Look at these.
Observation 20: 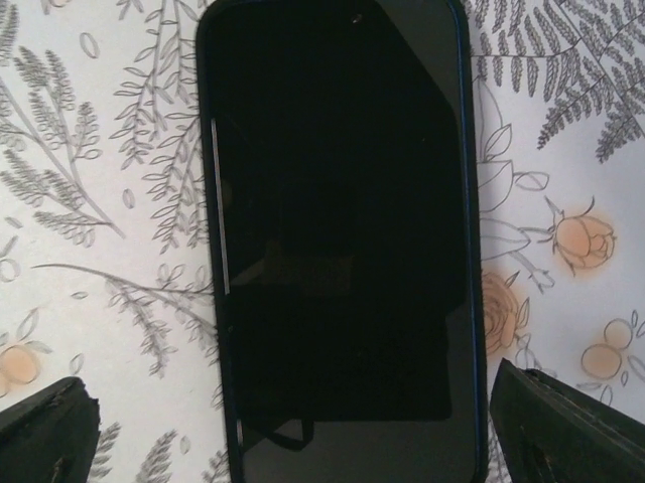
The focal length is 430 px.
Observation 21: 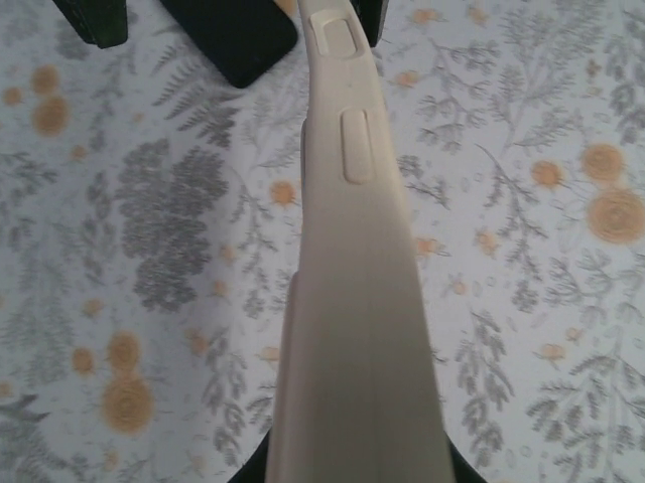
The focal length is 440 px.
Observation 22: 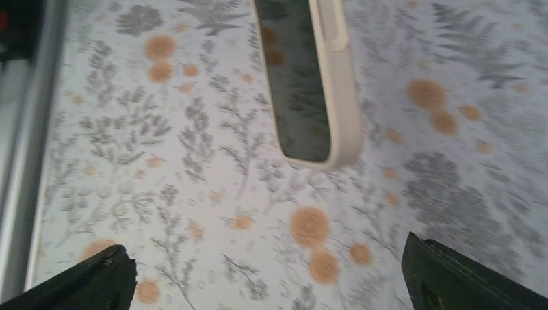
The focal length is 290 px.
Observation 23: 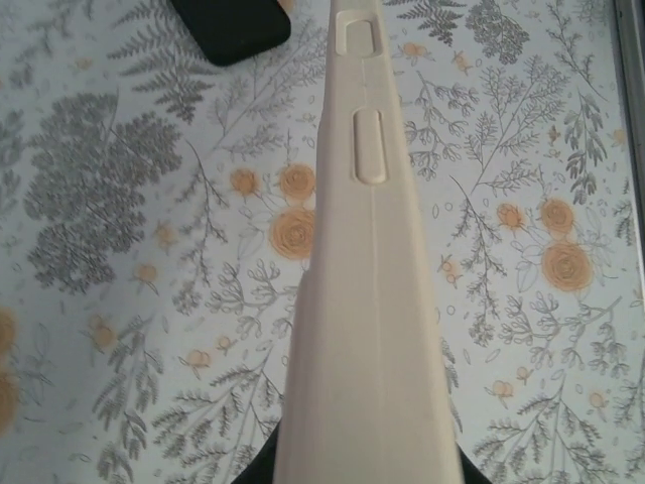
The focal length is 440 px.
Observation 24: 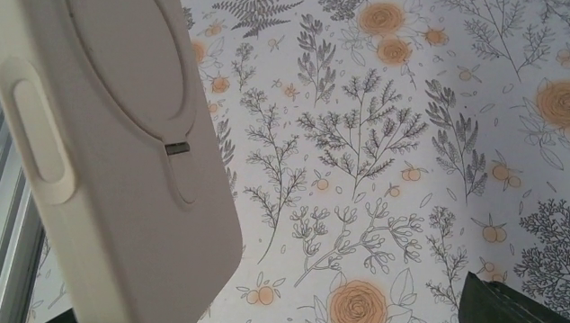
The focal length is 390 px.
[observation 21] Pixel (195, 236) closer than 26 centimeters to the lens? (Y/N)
N.
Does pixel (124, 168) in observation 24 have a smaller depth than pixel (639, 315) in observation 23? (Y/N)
Y.
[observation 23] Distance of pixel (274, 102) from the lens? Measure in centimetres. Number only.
34.7
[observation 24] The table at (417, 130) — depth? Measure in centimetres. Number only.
30.3
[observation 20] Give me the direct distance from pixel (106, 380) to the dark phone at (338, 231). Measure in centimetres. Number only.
8.7
